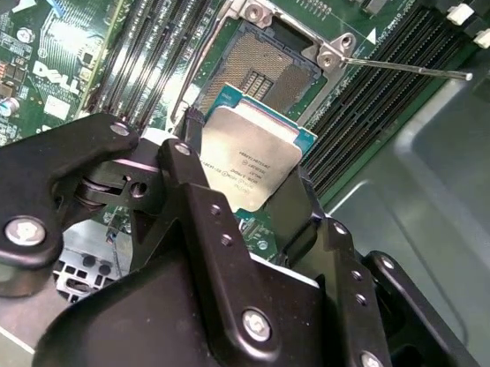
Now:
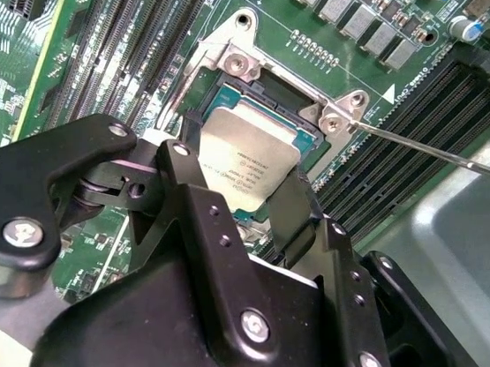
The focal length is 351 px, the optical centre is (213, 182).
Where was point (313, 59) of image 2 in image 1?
[312, 9]
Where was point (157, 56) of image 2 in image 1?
[194, 9]
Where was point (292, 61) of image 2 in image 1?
[295, 10]
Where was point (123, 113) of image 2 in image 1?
[166, 57]
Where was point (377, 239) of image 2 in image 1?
[367, 164]
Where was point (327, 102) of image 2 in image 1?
[323, 42]
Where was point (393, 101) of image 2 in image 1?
[375, 41]
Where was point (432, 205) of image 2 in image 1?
[410, 131]
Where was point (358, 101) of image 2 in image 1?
[347, 43]
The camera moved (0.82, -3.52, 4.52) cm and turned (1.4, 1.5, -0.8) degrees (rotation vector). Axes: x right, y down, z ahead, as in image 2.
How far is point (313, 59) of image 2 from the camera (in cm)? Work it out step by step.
In image 1: (312, 9)
Lens distortion: small
With the camera's turn undone = (312, 9) rotated by (-1.4, -1.5, 0.8) degrees = (303, 22)
Shift in y = 22 - 59 = -37 px
Pixels from centre = 22 - 182 = -160 px
Depth = (focal length * move down - pixels from centre * move ahead) / shift = (351 * (-3.52) - (-160) * 4.52) / (-37) = (-1235.52 - (-723.2)) / (-37) = -512.32 / (-37) = 13.8 cm
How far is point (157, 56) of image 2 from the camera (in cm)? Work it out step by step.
In image 1: (194, 9)
Lens distortion: small
With the camera's turn undone = (194, 9) rotated by (-1.4, -1.5, 0.8) degrees = (187, 19)
Shift in y = 19 - 56 = -37 px
Pixels from centre = 19 - 182 = -163 px
Depth = (focal length * move down - pixels from centre * move ahead) / shift = (351 * (-3.52) - (-163) * 4.52) / (-37) = (-1235.52 - (-736.76)) / (-37) = -498.76 / (-37) = 13.5 cm
